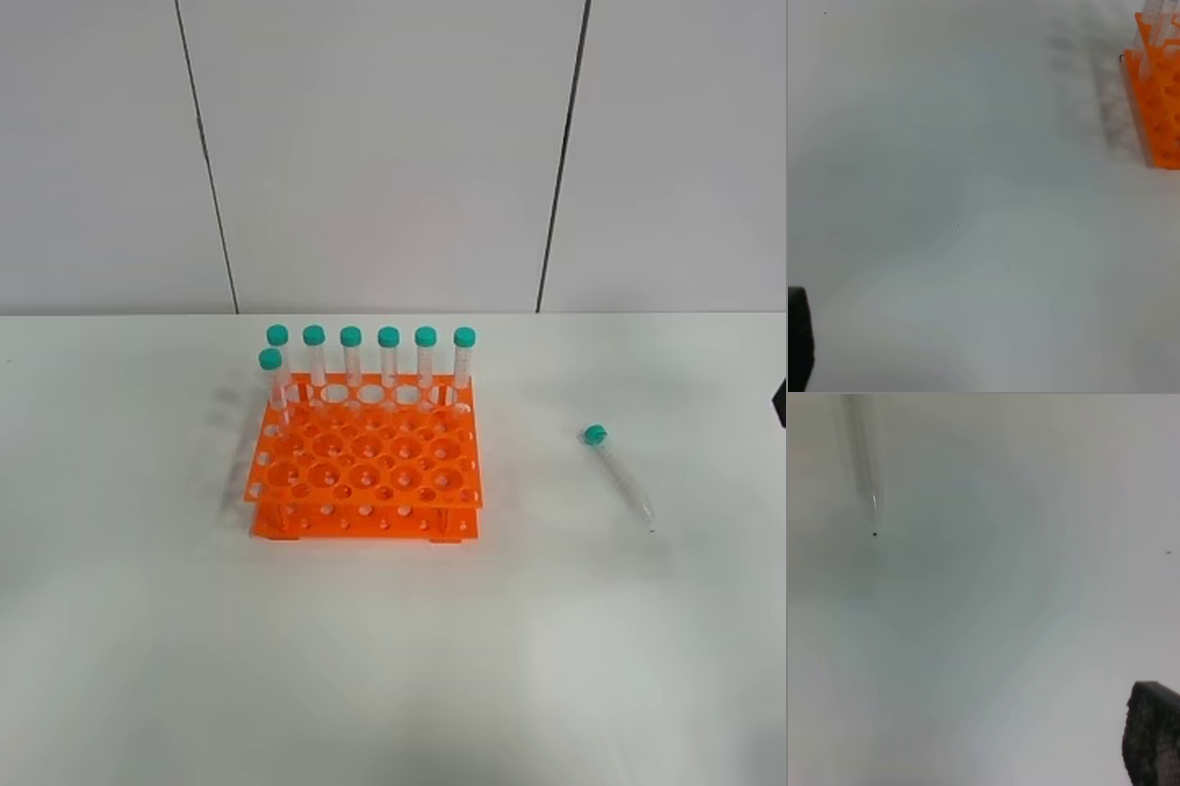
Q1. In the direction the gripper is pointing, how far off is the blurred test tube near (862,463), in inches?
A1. 10.2

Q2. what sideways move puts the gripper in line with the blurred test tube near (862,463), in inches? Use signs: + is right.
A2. -1.7

